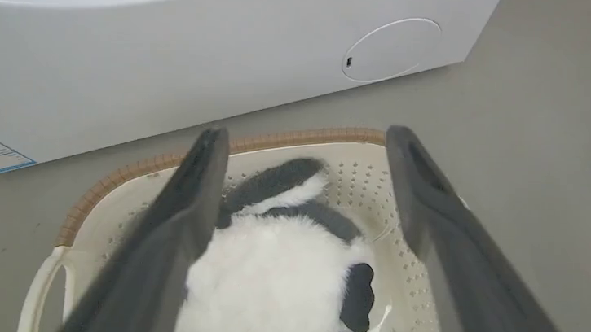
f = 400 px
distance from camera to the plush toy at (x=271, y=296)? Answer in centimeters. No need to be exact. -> 31 centimeters, roughly.
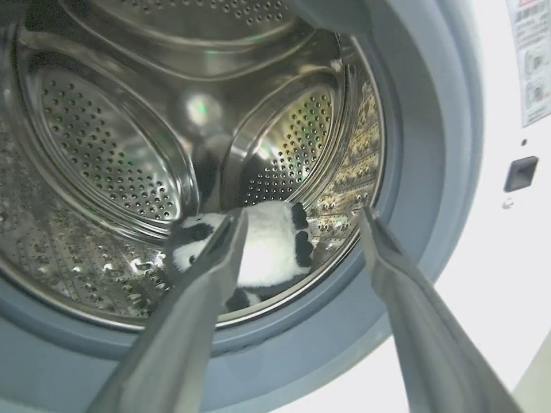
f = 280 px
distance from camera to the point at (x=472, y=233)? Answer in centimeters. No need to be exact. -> 18 centimeters, roughly.
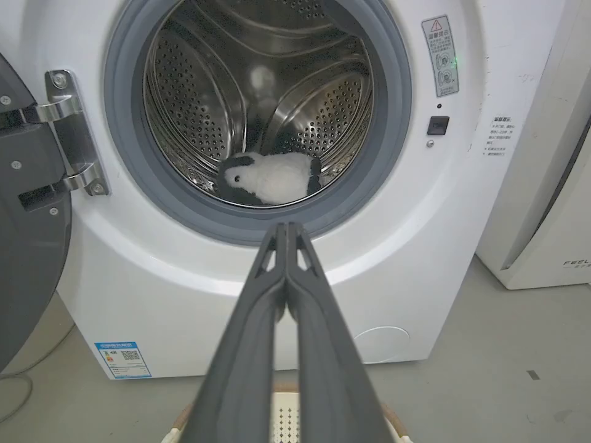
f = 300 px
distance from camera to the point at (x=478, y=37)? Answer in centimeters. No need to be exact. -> 29 centimeters, roughly.
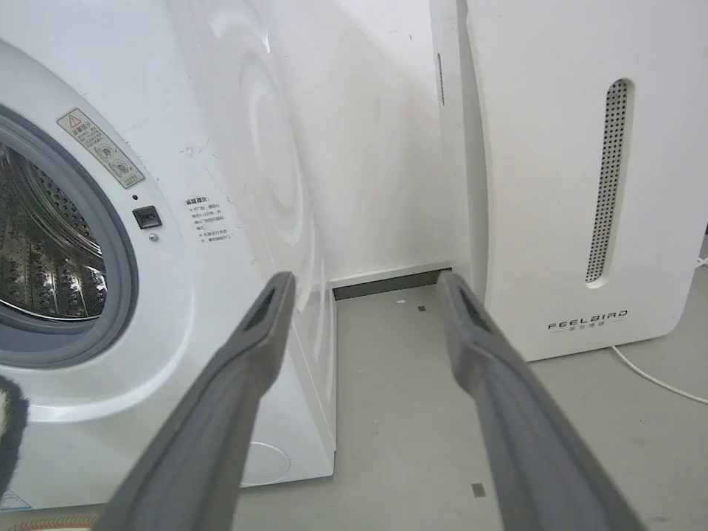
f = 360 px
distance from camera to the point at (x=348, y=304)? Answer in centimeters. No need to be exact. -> 101 centimeters, roughly.
